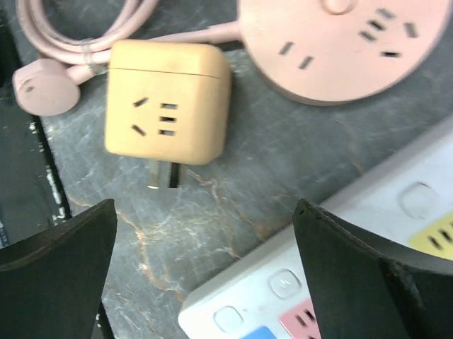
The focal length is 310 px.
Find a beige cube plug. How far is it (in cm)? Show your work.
Location: (168, 80)
Edge pixels: (163, 160), (172, 43)
Span in the image = sqrt((172 - 163)^2 + (160 - 43)^2) = 117 px
True span: about 5.5 cm
Distance = focal length * true span / span in the image = 310 * 5.5 / 117 = 14.6 cm
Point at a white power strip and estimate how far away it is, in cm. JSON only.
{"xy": [439, 183], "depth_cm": 15.2}
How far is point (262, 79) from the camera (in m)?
0.191
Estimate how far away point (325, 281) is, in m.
0.108
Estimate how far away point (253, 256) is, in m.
0.194
